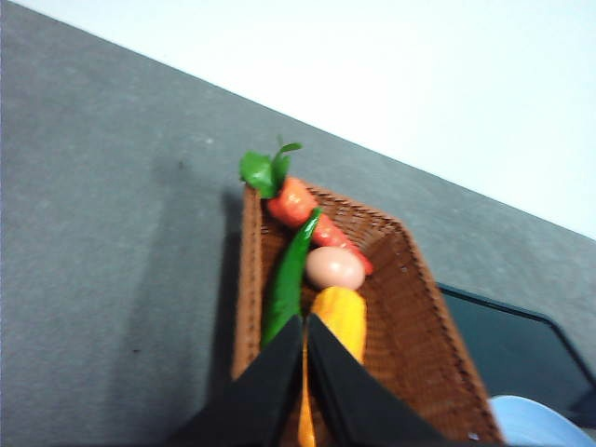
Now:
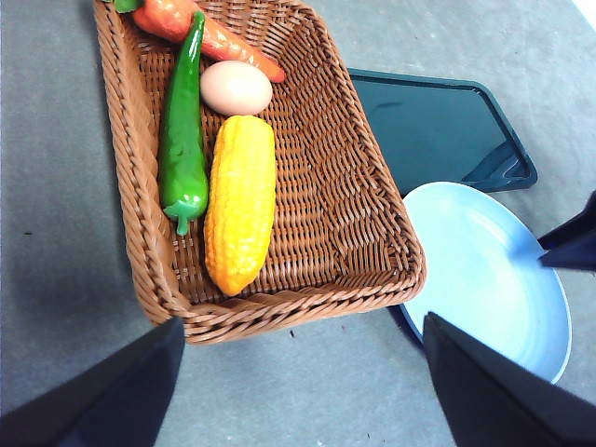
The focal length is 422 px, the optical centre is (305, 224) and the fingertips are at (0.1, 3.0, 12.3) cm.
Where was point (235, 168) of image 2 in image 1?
[331, 326]
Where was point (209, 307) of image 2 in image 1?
out of view
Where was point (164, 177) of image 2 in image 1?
[266, 324]
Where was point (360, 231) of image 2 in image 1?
[442, 424]
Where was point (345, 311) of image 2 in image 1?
out of view
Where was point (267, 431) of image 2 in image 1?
out of view
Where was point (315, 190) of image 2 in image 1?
[395, 375]
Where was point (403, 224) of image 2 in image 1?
[490, 421]
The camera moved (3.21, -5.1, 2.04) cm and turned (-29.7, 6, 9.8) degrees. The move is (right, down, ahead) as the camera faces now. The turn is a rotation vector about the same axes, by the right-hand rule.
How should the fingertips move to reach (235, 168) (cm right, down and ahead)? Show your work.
In image 1: (331, 326)
Lens distortion: small
Corrected for the turn = (331, 326) rotated by (29.7, -6, -9.8) degrees = (284, 101)
Shift in y = 101 − 168 = -67 px
Pixels from centre = 101 − 224 = -123 px
Depth = (focal length × move down − pixels from centre × move ahead) / shift = (422 × (-5.1) − (-123) × 2.04) / (-67) = (-2152.2 − (-250.92)) / (-67) = -1901.28 / (-67) = 28.4 cm
Right of the camera = (x − centre x) × depth / focal length = (235 − 305) × 28.4 / 422 = -4.7 cm
Down from the camera = (y − centre y) × depth / focal length = (168 − 224) × 28.4 / 422 = -3.8 cm
Offset = (right, down, depth) − fingertips = (-4.7, -3.8, 28.4) − (0.1, 3.0, 12.3) = (-4.8, -6.8, 16.1) cm
Between the fingers? no
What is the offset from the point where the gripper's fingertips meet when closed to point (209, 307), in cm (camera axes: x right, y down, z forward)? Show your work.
In image 1: out of view, so can't triangulate
Depth by eye ≈ 24.0 cm
Right of the camera = (x − centre x) × depth / focal length = (209 − 305) × 24.0 / 422 = -5.5 cm
Down from the camera = (y − centre y) × depth / focal length = (307 − 224) × 24.0 / 422 = 4.7 cm
Offset = (right, down, depth) − fingertips = (-5.5, 4.7, 24.0) − (0.1, 3.0, 12.3) = (-5.6, 1.7, 11.7) cm
Between the fingers? no
